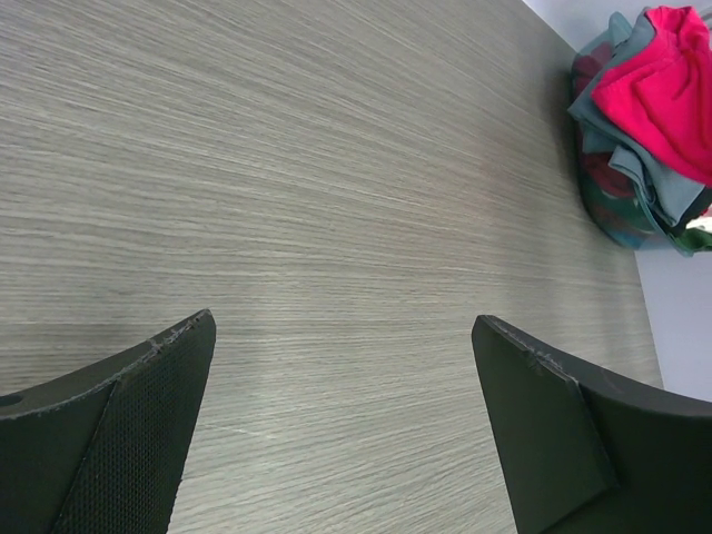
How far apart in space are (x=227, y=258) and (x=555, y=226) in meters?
0.427

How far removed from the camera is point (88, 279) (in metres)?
0.193

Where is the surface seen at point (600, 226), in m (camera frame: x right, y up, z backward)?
(0.345, 0.061, -0.615)

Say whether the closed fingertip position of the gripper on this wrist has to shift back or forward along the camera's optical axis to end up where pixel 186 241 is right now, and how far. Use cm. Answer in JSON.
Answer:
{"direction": "forward", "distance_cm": 7.7}

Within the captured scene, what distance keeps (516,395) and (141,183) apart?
19.8 centimetres

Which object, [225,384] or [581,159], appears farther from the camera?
[581,159]

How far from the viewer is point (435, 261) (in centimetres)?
35.9

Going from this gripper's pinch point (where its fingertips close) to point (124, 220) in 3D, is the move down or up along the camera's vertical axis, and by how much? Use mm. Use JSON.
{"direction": "up", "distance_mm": 42}

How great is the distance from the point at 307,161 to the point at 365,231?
0.208 feet

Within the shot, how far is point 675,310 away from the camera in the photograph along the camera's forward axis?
2.254 feet

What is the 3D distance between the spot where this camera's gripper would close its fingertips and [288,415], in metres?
0.118

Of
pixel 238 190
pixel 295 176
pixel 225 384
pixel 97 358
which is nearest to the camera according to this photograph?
pixel 97 358

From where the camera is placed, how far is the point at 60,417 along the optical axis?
6.9cm

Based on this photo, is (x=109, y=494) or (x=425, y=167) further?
(x=425, y=167)

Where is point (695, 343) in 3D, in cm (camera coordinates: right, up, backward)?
(52.4, -11.4, -66.7)

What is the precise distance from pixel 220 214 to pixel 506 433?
0.610 feet

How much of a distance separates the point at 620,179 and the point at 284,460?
53.1 centimetres

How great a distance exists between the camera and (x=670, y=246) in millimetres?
604

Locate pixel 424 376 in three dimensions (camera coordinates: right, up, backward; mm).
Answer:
(50, -79, -322)

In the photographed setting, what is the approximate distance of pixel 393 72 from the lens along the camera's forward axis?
378 millimetres

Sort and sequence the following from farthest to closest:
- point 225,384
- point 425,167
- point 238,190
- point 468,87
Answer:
1. point 468,87
2. point 425,167
3. point 238,190
4. point 225,384

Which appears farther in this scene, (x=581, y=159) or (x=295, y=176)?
(x=581, y=159)

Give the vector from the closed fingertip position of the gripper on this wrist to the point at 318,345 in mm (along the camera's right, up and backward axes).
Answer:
(-20, -28, -117)

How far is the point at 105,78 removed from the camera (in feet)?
0.710

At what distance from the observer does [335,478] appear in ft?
0.833

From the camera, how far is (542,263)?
1.590 ft

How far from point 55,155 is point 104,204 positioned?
0.093 ft
